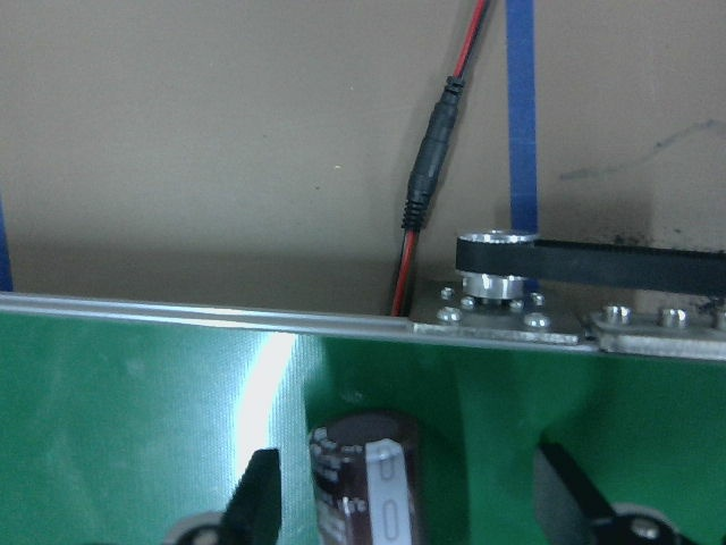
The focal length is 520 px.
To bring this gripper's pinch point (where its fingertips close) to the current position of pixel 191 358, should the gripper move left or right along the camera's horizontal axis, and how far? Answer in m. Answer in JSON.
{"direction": "left", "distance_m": 0.066}

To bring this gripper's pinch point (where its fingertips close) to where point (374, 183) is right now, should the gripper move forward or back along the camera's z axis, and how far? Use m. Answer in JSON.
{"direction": "forward", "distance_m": 0.053}

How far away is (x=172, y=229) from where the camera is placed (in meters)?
0.232

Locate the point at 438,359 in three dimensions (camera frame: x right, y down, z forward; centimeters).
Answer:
(1.9, 2.5, 14.8)

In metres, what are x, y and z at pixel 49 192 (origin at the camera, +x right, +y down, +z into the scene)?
(-0.147, -0.035, 0.240)

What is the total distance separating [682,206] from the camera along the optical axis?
0.193 meters

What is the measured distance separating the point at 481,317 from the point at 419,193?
6.3 centimetres

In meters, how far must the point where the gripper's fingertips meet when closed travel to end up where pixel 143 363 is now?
0.088

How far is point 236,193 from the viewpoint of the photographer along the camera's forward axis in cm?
22.4

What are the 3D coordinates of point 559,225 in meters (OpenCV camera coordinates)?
(0.073, -0.017, 0.202)

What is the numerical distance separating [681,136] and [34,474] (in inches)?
10.28

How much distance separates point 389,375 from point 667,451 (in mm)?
77

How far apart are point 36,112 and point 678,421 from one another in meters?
0.275

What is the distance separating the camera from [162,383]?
16.7 cm

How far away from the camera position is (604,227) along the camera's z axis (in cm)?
19.9

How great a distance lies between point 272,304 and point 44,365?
3.42 inches

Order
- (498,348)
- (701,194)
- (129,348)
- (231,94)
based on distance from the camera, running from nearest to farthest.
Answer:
(498,348) → (129,348) → (701,194) → (231,94)

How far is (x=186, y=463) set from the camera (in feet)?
0.556

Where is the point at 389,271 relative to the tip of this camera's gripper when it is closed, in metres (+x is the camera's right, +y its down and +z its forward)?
(-0.003, -0.059, 0.057)

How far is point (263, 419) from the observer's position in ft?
0.531

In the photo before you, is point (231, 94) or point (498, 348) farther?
point (231, 94)

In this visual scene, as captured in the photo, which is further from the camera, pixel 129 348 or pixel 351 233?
pixel 351 233

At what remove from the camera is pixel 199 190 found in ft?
0.744

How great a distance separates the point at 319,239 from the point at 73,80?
0.430ft

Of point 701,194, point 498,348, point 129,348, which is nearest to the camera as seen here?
point 498,348

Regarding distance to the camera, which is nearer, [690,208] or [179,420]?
[179,420]

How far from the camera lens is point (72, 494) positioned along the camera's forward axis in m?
0.181
